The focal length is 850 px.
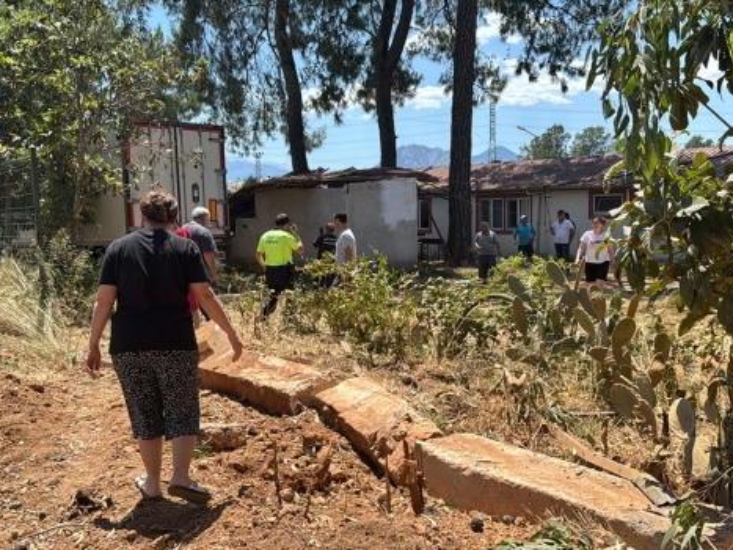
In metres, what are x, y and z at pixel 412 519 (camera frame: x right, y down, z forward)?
(0.20, 1.07, 3.72)

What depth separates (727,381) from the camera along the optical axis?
3854mm

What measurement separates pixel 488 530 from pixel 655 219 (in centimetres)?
147

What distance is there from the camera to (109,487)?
4.45 metres

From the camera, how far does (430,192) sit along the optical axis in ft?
90.2

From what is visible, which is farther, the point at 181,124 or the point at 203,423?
the point at 181,124

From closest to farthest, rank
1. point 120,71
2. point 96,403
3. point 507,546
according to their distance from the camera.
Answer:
1. point 507,546
2. point 96,403
3. point 120,71

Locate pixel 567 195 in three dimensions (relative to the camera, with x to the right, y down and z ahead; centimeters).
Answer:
(623, -246, 2607)

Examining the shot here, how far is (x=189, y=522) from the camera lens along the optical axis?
3941 millimetres

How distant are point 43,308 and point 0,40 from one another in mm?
7046

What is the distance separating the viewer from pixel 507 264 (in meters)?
6.73

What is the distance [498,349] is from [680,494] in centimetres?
258

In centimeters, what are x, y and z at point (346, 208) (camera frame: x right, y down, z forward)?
(-51, -170, 2179)

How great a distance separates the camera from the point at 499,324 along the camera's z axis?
6312 mm

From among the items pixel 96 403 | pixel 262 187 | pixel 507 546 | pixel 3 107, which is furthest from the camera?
pixel 262 187

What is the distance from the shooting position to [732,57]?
2.89 meters

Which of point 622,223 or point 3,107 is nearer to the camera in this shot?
point 622,223

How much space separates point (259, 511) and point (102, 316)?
1255 mm

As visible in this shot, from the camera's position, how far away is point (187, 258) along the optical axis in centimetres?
421

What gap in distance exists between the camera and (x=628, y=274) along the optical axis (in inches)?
144

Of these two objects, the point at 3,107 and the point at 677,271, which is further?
the point at 3,107

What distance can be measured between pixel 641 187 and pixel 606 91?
0.82m

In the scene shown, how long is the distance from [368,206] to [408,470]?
18.0m
